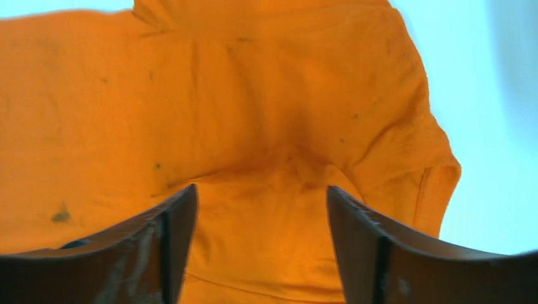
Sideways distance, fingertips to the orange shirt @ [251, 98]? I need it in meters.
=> left: 0.011 m
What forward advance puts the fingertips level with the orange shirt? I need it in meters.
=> roughly 0.102 m
